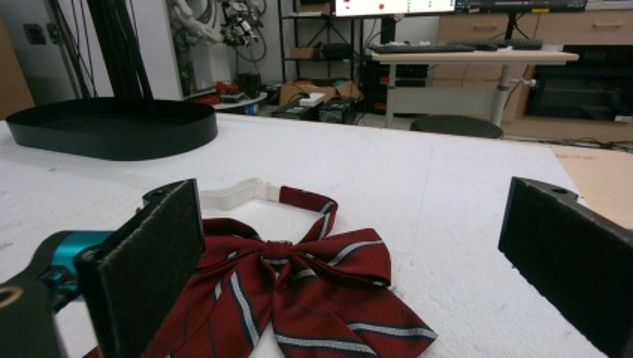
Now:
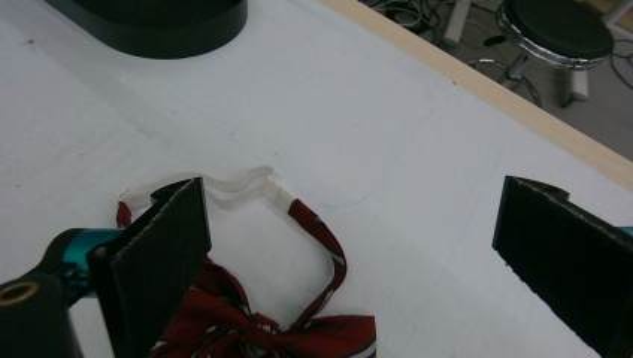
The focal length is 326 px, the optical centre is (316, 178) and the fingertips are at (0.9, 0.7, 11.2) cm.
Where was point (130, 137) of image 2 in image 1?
[138, 194]
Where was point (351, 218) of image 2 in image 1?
[333, 194]
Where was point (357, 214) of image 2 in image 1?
[337, 192]
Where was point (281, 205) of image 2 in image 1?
[272, 197]
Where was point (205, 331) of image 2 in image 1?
[227, 257]
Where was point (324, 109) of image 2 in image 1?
[289, 154]
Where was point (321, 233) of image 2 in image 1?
[311, 198]
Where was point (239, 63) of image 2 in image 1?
[217, 150]
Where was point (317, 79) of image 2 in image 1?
[279, 145]
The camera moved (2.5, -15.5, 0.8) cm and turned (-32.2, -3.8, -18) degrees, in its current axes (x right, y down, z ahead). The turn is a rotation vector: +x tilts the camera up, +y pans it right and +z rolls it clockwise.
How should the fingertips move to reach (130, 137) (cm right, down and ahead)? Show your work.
Same point in image 1: (138, 194)
Lens distortion: small
With the camera's turn undone = (138, 194) rotated by (32.2, 3.8, 18) degrees = (170, -66)
Disparity in y = -66 - 137 = -203 px
Pixels from centre = -66 - 178 = -244 px
Depth = (focal length × move down - pixels from centre × move ahead) / disparity = (326 × (-15.5) - (-244) × 0.8) / (-203) = (-5053 - (-195.2)) / (-203) = -4857.8 / (-203) = 23.9 cm
Right of the camera = (x - centre x) × depth / focal length = (130 - 316) × 23.9 / 326 = -13.6 cm
Down from the camera = (y - centre y) × depth / focal length = (137 - 178) × 23.9 / 326 = -3.0 cm
From the fingertips = (right, down, depth) - fingertips = (-13.6, -3.0, 23.9) - (0.9, 0.7, 11.2) = (-14.5, -3.7, 12.7) cm
Between the fingers? no
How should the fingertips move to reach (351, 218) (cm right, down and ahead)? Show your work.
Same point in image 1: (333, 194)
Lens distortion: small
With the camera's turn undone = (333, 194) rotated by (32.2, 3.8, 18) degrees = (384, 7)
Disparity in y = 7 - 218 = -211 px
Pixels from centre = 7 - 178 = -171 px
Depth = (focal length × move down - pixels from centre × move ahead) / disparity = (326 × (-15.5) - (-171) × 0.8) / (-211) = (-5053 - (-136.8)) / (-211) = -4916.2 / (-211) = 23.3 cm
Right of the camera = (x - centre x) × depth / focal length = (351 - 316) × 23.3 / 326 = 2.5 cm
Down from the camera = (y - centre y) × depth / focal length = (218 - 178) × 23.3 / 326 = 2.9 cm
From the fingertips = (right, down, depth) - fingertips = (2.5, 2.9, 23.3) - (0.9, 0.7, 11.2) = (1.6, 2.2, 12.1) cm
Between the fingers? no
